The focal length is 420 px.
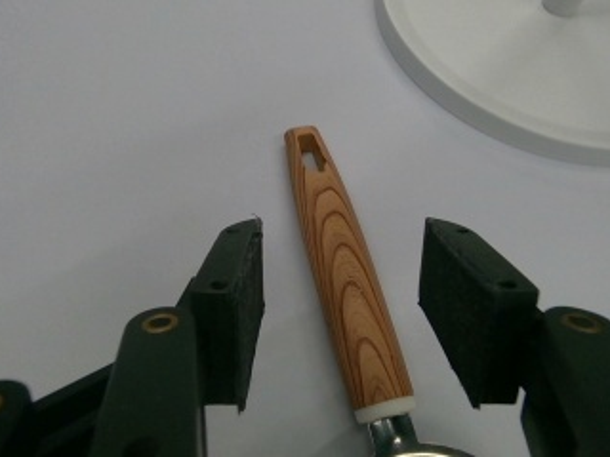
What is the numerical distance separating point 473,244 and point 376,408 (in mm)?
65

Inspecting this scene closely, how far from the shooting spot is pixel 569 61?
0.228m

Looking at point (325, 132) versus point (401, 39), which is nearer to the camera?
point (325, 132)

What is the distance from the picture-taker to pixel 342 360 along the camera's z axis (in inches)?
5.33

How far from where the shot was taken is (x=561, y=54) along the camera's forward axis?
23.0 centimetres

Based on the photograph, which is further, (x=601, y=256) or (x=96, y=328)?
(x=601, y=256)

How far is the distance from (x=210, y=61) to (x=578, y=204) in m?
0.190

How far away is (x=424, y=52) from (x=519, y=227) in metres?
0.102

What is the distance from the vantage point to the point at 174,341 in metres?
0.065

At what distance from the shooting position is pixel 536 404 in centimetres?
6.7

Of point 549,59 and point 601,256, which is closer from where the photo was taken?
point 601,256

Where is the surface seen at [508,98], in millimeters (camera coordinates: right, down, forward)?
(101, -65, 206)

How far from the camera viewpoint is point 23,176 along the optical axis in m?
0.172

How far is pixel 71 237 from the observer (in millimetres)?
161

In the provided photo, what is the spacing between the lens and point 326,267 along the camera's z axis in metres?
0.147

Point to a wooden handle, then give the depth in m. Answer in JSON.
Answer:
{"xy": [342, 286], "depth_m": 0.142}

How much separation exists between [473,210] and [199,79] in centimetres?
14.5

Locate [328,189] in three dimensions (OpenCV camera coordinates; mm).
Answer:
(9, -15, 163)
